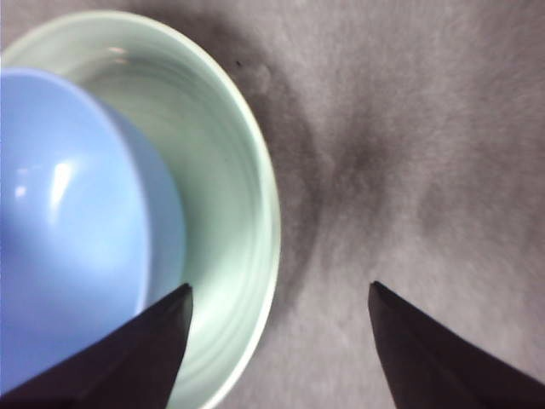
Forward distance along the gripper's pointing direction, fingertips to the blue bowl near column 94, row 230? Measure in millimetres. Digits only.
92

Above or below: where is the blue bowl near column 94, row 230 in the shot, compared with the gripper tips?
above

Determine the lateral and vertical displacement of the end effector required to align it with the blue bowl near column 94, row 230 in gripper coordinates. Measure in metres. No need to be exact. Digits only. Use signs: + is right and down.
-0.10, 0.02

